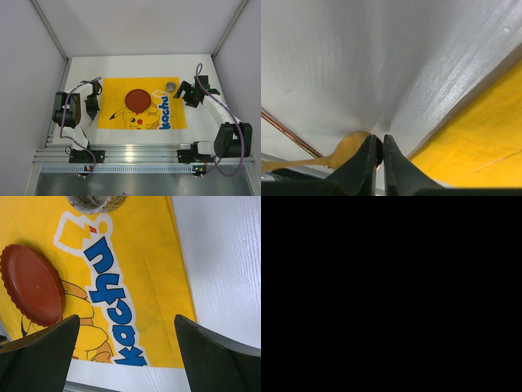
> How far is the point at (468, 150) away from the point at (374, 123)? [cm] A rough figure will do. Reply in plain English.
The straight-line distance between the point at (468, 150) and the point at (374, 123) is 6 cm.
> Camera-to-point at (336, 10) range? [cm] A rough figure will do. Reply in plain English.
From the viewpoint of this photo, the point at (336, 10) is 9 cm away.
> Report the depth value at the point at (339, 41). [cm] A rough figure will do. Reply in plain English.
The point at (339, 41) appears at a camera distance of 10 cm.
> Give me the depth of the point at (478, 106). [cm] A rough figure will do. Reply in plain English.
The z-distance from the camera to the point at (478, 106) is 11 cm.
